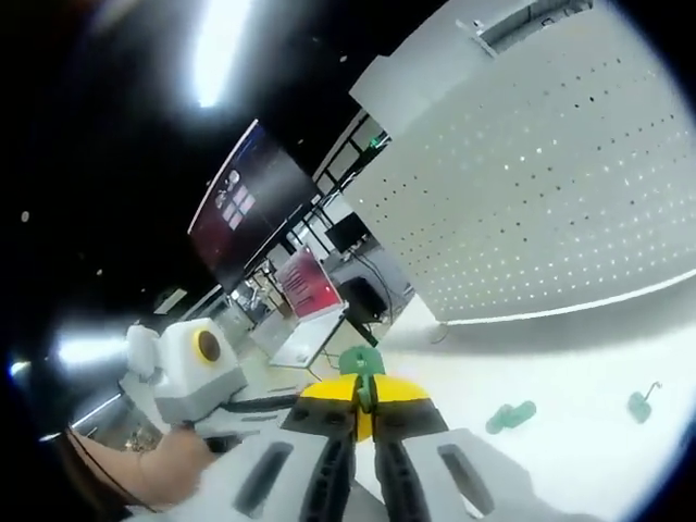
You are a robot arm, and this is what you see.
Prompt: What depth does the camera see the point at (x=373, y=285) at? Round it.
Response: 2.6 m

Prompt: How much depth separates the big white pegboard near (x=544, y=216) from the point at (x=266, y=348)? Round it.
Response: 3.6 m

Prompt: How far is the point at (x=326, y=184) beyond the point at (x=513, y=166) as seen from the camera? Round it.
Response: 4.7 m

Prompt: Estimate the real-world distance between the point at (x=230, y=307) and the big white pegboard near (x=544, y=216). Round it.
Response: 6.1 m

Prompt: How far off is the point at (x=373, y=285) from the point at (x=223, y=95)? Round it.
Response: 2.6 m

Prompt: From the camera's point of view, is the point at (x=223, y=95) or the point at (x=244, y=240) farther away?
Response: The point at (x=223, y=95)

Prompt: distance from camera to the point at (x=230, y=307)? Round it.
Response: 5.1 m

Prompt: What's the straight distance from the point at (x=266, y=348) over to the point at (x=244, y=240)? Round it.
Response: 3.7 m

